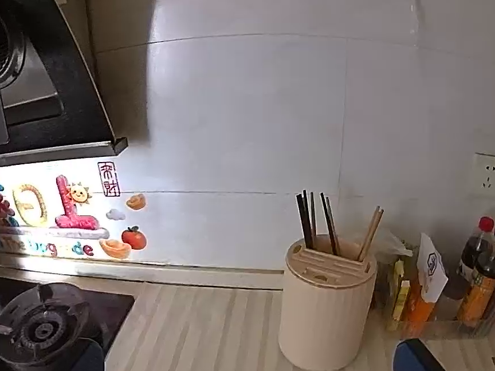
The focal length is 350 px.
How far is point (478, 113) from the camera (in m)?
0.50
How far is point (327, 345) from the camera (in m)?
0.52
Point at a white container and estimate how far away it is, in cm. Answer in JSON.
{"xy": [328, 292], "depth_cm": 46.5}
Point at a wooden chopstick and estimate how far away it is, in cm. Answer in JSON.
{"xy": [376, 217], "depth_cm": 49.1}
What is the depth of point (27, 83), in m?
0.47
